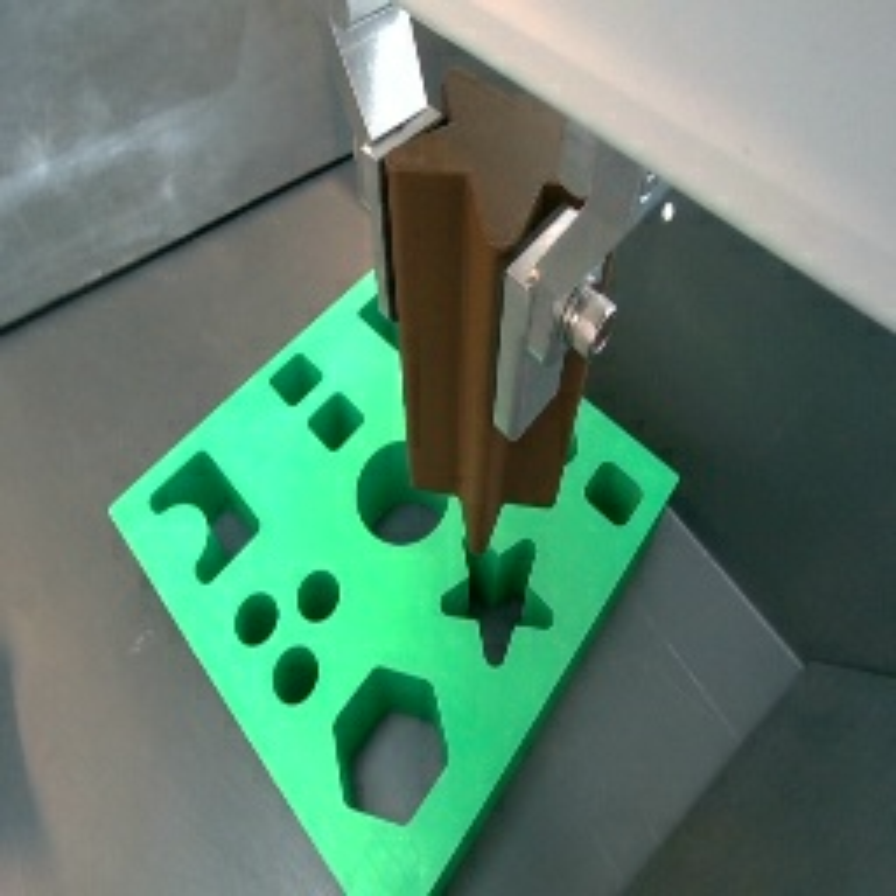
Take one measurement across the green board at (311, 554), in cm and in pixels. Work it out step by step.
Physical size: about 23.9 cm
Edges: (159, 463), (552, 699)
Apparent size = sqrt((552 - 159)^2 + (699 - 463)^2) = 458 px
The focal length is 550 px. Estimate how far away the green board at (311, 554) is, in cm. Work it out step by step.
Distance from the camera = focal length * physical size / apparent size = 550 * 23.9 / 458 = 28.7 cm
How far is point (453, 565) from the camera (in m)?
0.285
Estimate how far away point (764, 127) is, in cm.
6.2
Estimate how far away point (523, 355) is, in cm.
11.9
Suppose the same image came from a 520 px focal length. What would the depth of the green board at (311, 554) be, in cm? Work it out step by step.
Distance from the camera = focal length * physical size / apparent size = 520 * 23.9 / 458 = 27.1 cm
